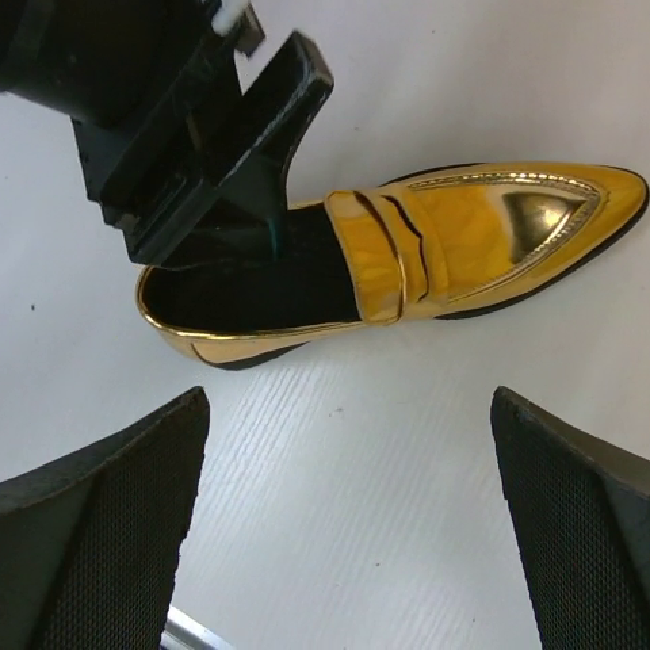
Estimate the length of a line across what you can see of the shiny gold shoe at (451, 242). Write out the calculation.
True size ≈ 28.2 cm
Edges: (143, 312), (646, 199)
Size in the image = √((646 - 143)² + (312 - 199)²) = 516 px
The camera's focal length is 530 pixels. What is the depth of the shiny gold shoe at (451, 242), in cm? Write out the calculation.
Depth = focal length × true size / size in the image = 530 × 28.2 / 516 = 29.0 cm
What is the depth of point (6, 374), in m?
0.386
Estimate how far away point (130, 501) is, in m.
0.098
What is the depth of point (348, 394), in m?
0.343
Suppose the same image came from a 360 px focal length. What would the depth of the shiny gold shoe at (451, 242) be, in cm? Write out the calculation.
Depth = focal length × true size / size in the image = 360 × 28.2 / 516 = 19.7 cm
